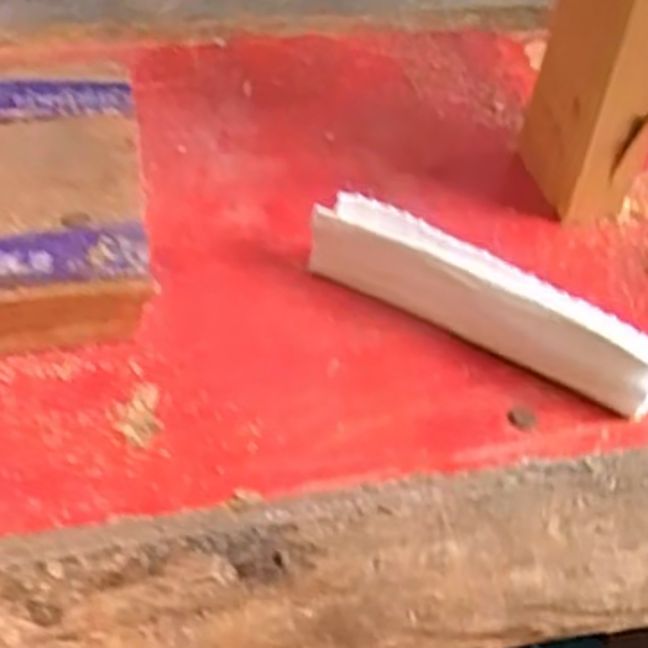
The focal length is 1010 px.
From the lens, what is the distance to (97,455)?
0.20 meters

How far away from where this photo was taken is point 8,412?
20.9 cm

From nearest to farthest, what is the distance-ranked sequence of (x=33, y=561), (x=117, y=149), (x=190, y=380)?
(x=33, y=561), (x=190, y=380), (x=117, y=149)

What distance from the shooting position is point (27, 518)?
0.634ft

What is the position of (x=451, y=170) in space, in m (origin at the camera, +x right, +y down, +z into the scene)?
(0.035, -0.042, 0.274)

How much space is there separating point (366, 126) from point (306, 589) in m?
0.14

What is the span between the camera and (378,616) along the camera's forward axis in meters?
0.20

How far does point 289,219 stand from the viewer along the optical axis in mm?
256

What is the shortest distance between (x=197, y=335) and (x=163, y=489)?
0.135 ft

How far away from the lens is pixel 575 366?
219 mm

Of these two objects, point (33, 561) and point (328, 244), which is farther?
point (328, 244)

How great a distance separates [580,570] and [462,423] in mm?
38

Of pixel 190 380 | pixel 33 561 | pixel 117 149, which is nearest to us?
pixel 33 561

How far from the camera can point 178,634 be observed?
19.2cm

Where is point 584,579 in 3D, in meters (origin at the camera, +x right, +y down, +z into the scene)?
(0.053, 0.052, 0.207)

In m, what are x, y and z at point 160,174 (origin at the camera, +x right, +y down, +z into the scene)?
(-0.043, -0.040, 0.266)

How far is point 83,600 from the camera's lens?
0.20m

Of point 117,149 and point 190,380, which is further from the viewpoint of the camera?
point 117,149

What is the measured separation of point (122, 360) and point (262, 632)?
66 millimetres

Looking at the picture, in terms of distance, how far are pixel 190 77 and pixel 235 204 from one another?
6.0cm

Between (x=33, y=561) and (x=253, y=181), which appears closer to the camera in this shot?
(x=33, y=561)

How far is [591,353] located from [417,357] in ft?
0.13

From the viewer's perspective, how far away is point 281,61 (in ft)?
1.00
